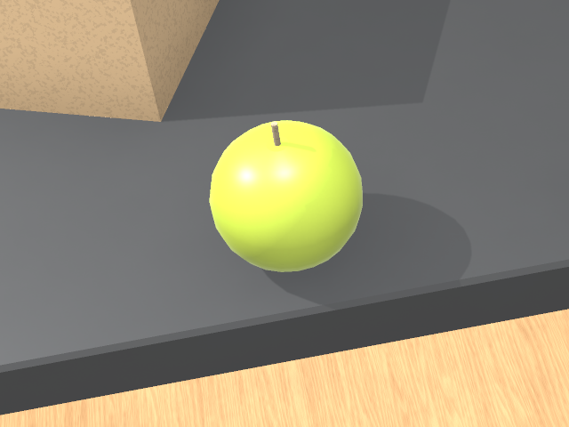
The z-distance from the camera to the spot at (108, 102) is 0.57 m.
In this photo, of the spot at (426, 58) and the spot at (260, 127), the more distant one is the spot at (426, 58).
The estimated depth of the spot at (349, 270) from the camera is 0.49 m.
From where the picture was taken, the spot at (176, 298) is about 0.49 m away.
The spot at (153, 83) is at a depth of 0.56 m.
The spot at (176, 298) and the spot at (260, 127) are 0.08 m apart.
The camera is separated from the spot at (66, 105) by 0.58 m.
